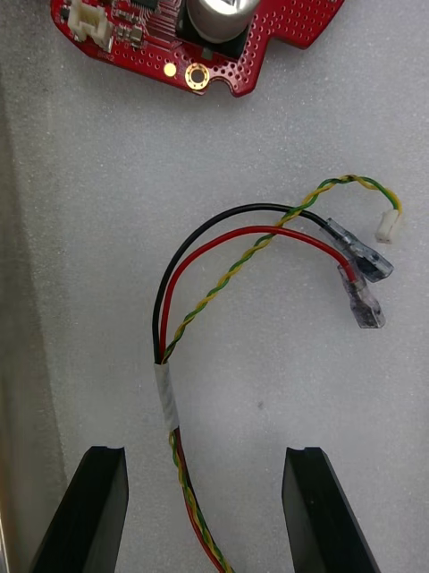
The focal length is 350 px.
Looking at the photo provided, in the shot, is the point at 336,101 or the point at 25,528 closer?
the point at 336,101

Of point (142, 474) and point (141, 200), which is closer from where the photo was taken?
point (141, 200)

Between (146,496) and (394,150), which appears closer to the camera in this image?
(394,150)

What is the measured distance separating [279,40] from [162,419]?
0.121 m

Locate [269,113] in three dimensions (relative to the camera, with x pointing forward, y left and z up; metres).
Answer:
(0.096, -0.017, 0.047)

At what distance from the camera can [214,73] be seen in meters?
0.089

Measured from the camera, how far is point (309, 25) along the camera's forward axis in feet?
0.284

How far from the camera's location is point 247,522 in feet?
0.442

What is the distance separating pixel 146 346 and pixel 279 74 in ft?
0.293

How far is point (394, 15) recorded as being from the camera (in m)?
0.089

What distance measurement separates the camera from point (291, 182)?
3.97 inches

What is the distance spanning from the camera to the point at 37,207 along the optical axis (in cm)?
10.6

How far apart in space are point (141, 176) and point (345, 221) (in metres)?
0.061

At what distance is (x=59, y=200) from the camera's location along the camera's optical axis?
0.346 ft

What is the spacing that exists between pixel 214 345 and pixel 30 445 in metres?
0.073

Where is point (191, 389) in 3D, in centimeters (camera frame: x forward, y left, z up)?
(12.1, 0.5, -3.5)

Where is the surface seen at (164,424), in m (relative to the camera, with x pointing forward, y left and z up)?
(0.125, 0.015, -0.049)

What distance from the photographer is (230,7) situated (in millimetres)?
71

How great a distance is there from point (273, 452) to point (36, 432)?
0.084 meters

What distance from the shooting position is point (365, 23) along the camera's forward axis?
0.089m

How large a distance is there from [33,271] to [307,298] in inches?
3.42
